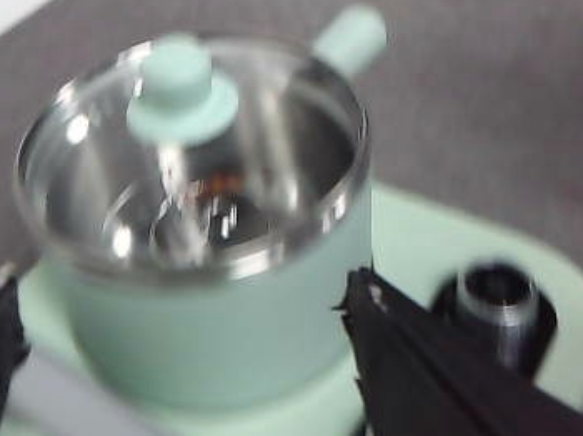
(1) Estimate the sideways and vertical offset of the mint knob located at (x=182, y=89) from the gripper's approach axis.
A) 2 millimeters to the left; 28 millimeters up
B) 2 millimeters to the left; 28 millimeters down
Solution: B
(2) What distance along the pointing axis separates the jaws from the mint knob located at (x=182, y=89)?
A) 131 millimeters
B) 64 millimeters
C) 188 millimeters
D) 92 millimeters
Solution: C
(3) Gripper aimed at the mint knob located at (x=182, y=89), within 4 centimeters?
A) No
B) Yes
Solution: B
